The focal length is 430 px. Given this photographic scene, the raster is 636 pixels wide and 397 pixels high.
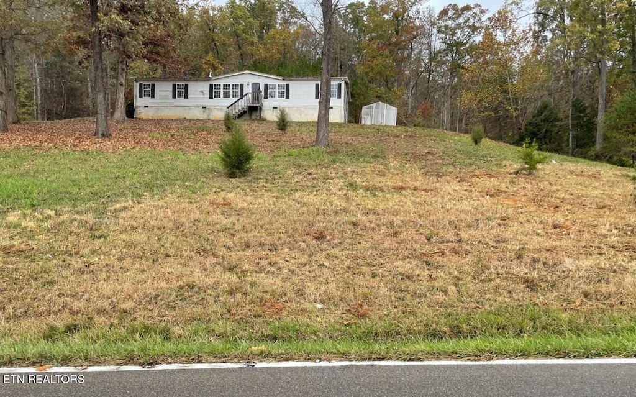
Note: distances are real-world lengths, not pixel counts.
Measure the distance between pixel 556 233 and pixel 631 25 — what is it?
2606cm

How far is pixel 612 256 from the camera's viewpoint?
587 cm

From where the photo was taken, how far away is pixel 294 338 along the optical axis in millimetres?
3828

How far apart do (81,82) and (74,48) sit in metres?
26.0

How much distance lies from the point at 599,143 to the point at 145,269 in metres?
26.9

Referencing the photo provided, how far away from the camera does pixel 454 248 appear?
20.5ft

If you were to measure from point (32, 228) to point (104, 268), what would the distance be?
2382mm

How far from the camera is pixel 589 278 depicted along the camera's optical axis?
5137mm

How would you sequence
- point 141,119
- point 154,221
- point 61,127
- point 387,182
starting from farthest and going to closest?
1. point 141,119
2. point 61,127
3. point 387,182
4. point 154,221

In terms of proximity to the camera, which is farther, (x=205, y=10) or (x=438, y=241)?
(x=205, y=10)

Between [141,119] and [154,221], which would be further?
[141,119]

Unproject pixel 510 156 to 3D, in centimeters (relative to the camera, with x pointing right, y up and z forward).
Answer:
(771, 169, 1733)

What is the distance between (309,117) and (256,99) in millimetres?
3932

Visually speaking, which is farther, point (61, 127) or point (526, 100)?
point (526, 100)

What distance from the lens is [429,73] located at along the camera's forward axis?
41031 mm

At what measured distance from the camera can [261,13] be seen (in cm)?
4247

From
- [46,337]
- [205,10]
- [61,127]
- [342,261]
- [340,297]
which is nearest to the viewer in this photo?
[46,337]

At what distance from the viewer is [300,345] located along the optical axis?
11.8ft

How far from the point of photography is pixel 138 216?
7695 mm

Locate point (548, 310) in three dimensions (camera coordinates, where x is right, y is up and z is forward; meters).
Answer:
(2.29, -1.11, 4.31)

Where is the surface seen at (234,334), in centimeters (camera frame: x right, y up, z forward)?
(-74, -121, 386)

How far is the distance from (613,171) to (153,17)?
17943 mm

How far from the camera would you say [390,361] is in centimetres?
329
